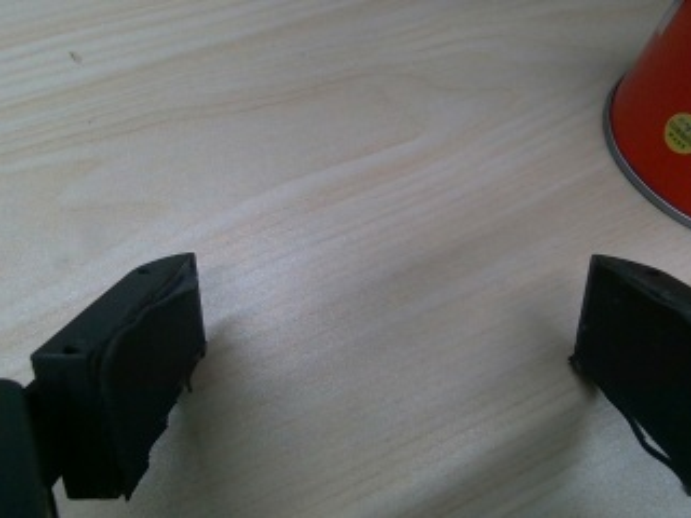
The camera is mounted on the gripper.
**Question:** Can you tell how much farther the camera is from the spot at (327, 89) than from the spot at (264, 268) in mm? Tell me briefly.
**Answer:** Around 28 mm, I think.

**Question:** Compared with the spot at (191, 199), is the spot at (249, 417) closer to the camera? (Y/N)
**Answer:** Y

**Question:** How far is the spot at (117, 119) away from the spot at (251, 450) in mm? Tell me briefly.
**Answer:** Estimated: 100 mm.

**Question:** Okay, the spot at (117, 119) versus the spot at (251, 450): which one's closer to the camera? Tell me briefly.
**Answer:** The nearer one is the spot at (251, 450).

